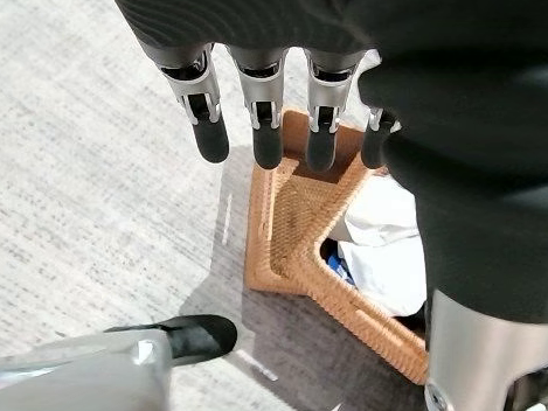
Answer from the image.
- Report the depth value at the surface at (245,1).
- 72 mm
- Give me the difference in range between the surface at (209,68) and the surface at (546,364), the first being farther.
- 74 mm
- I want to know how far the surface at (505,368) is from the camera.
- 63 mm
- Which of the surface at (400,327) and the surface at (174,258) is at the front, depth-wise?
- The surface at (400,327)
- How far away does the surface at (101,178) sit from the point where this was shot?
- 571 mm
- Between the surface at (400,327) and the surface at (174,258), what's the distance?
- 344 mm
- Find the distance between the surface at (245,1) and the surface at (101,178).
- 562 mm
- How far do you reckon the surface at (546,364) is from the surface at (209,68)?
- 128 mm
